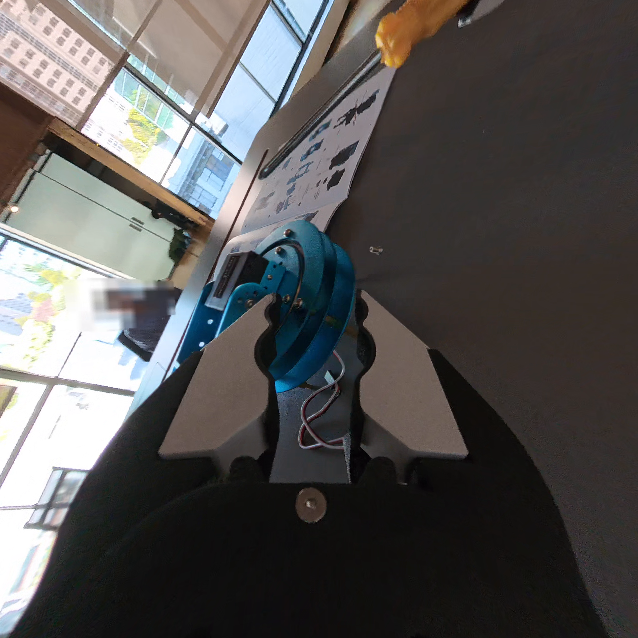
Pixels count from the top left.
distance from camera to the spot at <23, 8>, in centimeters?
235 centimeters.
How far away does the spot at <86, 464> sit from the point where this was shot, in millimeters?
2919 millimeters.
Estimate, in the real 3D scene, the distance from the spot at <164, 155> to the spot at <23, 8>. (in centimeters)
137 centimeters.
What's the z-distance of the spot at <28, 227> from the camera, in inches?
99 inches.
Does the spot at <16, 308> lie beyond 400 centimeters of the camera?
No.
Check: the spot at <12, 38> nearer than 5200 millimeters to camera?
Yes.
